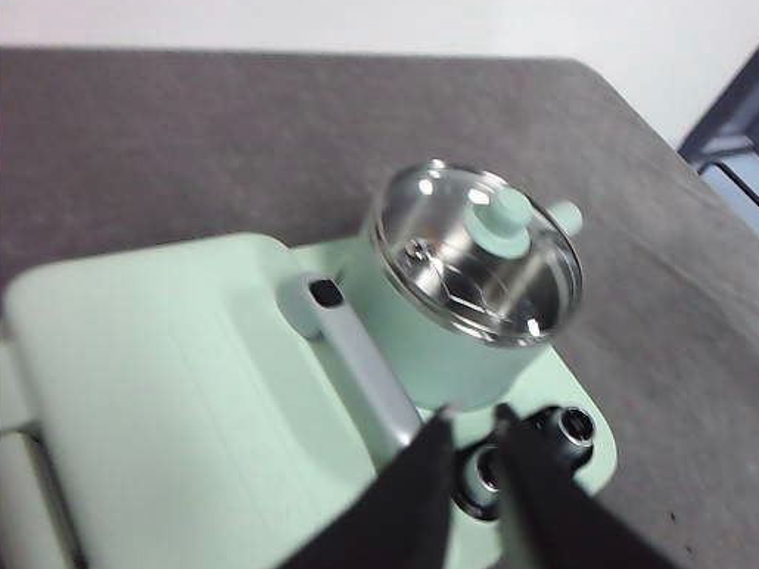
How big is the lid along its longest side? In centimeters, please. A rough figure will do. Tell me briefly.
Best guess, 16 cm.
